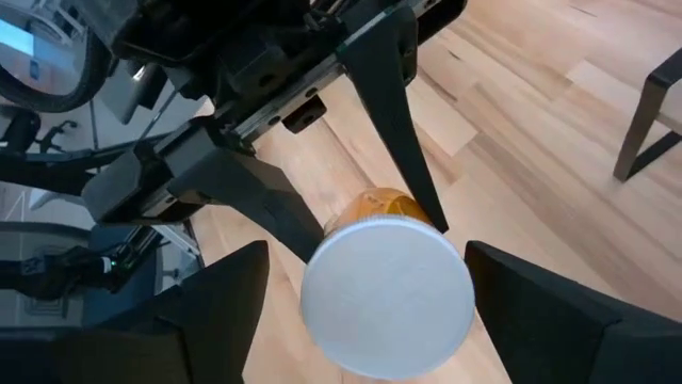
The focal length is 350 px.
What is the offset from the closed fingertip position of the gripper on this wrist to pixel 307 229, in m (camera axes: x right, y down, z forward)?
(-0.022, -0.005, 0.024)

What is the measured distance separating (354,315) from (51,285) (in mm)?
799

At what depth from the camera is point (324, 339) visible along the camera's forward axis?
0.092 m

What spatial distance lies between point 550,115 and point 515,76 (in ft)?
0.208

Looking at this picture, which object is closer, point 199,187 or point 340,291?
point 340,291

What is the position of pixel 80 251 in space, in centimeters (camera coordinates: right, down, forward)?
(-52.4, 11.5, 69.5)

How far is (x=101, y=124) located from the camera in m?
3.300

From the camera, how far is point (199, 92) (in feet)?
0.442

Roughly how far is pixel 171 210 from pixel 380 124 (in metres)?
0.110

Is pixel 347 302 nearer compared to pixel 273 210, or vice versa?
pixel 347 302

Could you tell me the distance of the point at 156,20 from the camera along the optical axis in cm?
10.0

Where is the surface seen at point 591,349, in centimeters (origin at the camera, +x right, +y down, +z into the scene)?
(4.5, 2.7, 6.0)

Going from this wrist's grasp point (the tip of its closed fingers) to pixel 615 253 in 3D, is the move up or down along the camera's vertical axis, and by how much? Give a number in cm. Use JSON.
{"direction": "down", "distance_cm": 3.3}

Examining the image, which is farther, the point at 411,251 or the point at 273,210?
the point at 273,210

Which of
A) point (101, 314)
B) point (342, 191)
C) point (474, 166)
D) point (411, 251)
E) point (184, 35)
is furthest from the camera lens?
point (101, 314)

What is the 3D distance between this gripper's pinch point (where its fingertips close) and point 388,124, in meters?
0.048

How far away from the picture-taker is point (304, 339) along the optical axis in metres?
0.462

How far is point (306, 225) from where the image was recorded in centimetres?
13.5

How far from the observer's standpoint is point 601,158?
1.066ft

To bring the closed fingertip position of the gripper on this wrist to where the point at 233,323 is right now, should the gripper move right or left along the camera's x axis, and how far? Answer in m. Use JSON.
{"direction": "left", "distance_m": 0.034}

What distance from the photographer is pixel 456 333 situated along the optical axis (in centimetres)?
8.7

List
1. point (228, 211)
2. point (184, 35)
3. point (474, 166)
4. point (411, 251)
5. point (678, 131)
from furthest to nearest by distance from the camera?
point (228, 211), point (474, 166), point (678, 131), point (184, 35), point (411, 251)

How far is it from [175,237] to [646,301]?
0.652 meters

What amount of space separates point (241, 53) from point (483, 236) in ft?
1.068

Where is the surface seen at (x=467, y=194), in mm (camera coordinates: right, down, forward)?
(145, 0, 387)

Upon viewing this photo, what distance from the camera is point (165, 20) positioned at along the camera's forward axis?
103 millimetres

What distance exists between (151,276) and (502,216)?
1.410m
